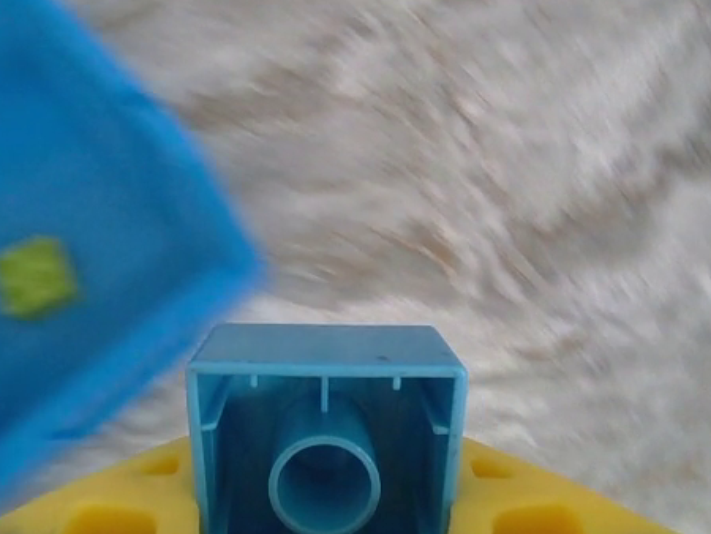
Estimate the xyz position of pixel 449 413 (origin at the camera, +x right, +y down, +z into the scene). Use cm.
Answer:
(1.1, 1.7, 7.2)

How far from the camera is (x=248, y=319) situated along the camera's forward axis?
1.043 ft

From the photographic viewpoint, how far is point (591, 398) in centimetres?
32.1

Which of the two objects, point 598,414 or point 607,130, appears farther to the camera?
point 607,130

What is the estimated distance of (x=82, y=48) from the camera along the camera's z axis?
0.769 ft

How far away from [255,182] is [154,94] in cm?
8.5

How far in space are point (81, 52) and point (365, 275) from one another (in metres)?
0.174

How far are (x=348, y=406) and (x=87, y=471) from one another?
0.843 feet

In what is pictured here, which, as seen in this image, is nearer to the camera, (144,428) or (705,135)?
(144,428)

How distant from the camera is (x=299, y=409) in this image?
0.077 m

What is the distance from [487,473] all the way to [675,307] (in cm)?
30.1

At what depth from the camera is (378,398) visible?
0.265ft

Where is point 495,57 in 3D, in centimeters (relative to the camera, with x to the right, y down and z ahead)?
(8.6, -13.0, 38.5)

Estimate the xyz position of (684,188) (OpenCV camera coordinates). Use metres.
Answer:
(0.189, -0.045, 0.366)

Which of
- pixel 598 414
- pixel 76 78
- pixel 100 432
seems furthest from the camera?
pixel 598 414

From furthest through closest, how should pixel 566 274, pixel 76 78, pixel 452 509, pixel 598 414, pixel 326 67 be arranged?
1. pixel 326 67
2. pixel 566 274
3. pixel 598 414
4. pixel 76 78
5. pixel 452 509

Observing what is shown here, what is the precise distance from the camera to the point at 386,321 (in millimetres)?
324

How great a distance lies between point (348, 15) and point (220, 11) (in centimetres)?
8.1

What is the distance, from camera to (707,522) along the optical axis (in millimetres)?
307

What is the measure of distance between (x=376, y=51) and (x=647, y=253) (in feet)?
0.641

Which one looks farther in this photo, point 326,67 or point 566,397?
point 326,67

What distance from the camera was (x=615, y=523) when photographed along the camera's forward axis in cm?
6.8

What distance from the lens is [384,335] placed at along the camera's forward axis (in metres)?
0.084
